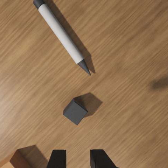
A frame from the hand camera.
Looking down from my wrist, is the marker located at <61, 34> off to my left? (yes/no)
yes

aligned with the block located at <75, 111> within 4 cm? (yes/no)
yes

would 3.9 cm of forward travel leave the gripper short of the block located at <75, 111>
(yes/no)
yes

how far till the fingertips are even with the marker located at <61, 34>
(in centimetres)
9.6 cm ahead.

